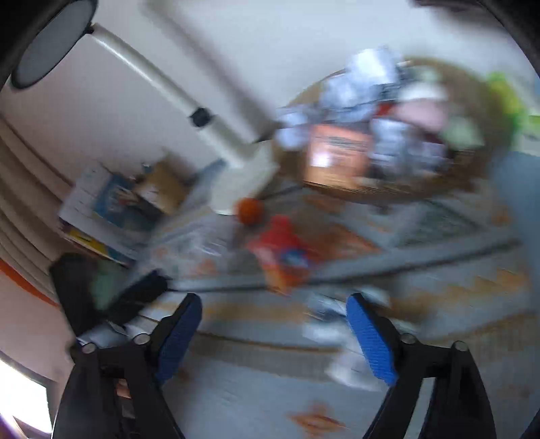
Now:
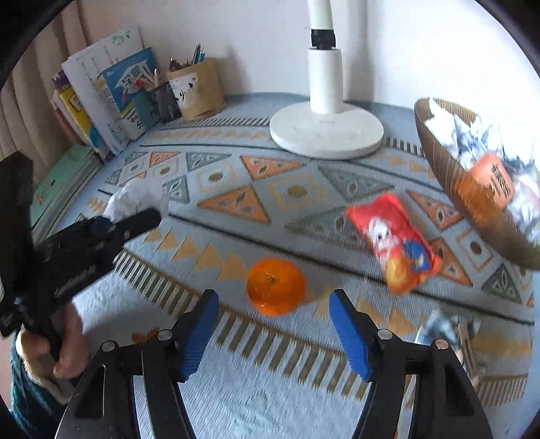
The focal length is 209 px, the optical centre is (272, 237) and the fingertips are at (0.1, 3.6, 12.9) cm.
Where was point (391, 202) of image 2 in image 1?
[279, 221]
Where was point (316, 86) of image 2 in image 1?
[220, 152]
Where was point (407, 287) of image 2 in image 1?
[294, 285]
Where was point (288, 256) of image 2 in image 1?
[235, 291]
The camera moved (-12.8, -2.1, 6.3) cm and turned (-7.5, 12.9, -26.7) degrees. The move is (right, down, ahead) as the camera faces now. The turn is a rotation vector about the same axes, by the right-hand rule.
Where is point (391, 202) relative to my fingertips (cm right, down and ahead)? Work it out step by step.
In image 1: (279, 221)
Lens distortion: too large to triangulate
Depth by eye ≈ 14.9 cm
Right of the camera ≈ 9.7 cm
Down from the camera ≈ -2.9 cm
Offset = (right, down, depth) - fingertips = (9.7, -2.9, 14.9) - (0.1, 3.6, 12.9) = (9.6, -6.5, 2.0) cm
Between the fingers? no
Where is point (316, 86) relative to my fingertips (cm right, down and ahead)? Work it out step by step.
In image 1: (220, 152)
Lens distortion: too large to triangulate
Depth by eye ≈ 21.6 cm
Right of the camera ≈ 5.7 cm
Down from the camera ≈ -19.7 cm
Offset = (right, down, depth) - fingertips = (5.7, -19.7, 21.6) - (0.1, 3.6, 12.9) = (5.6, -23.3, 8.7) cm
Between the fingers? no
